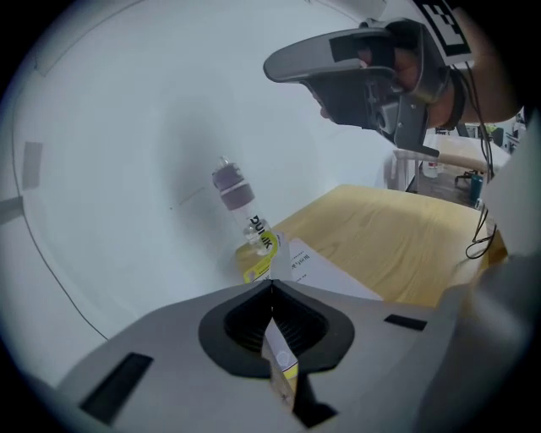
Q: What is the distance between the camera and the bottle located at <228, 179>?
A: About 11.5 inches.
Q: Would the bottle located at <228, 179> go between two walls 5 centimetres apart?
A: No.
